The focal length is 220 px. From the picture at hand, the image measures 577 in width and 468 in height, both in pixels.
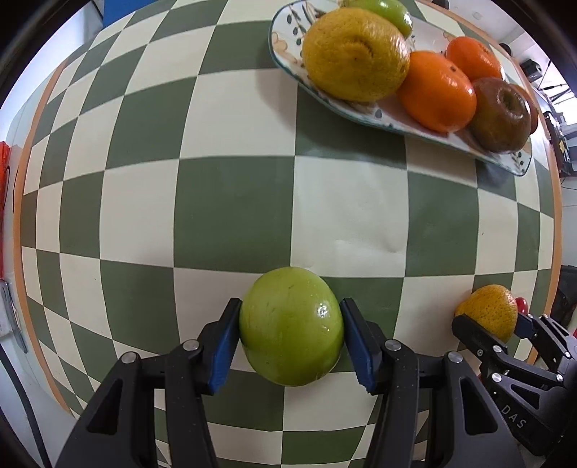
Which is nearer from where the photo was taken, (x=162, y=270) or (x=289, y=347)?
(x=289, y=347)

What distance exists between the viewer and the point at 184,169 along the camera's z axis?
131 mm

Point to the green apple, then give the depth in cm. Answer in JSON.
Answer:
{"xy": [291, 325], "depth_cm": 8.9}

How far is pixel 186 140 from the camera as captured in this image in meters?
0.129

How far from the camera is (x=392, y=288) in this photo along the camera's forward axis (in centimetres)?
13.8

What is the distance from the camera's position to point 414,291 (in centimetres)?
13.8

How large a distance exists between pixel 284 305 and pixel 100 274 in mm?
162

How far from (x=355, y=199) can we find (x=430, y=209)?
60 millimetres

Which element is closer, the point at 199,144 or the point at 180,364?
the point at 180,364

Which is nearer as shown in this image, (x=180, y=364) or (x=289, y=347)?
(x=180, y=364)

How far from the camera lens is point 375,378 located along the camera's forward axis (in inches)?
2.51

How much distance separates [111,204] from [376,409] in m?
0.282

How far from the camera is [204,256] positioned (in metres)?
0.135

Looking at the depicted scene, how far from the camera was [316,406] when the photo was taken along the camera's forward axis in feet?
0.473

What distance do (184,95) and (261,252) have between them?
0.438 ft

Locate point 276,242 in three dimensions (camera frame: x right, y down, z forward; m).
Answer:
(-0.008, -0.001, 0.134)

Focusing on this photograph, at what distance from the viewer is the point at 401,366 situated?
0.199ft

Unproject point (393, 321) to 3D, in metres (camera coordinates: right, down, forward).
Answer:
(0.074, 0.055, 0.139)
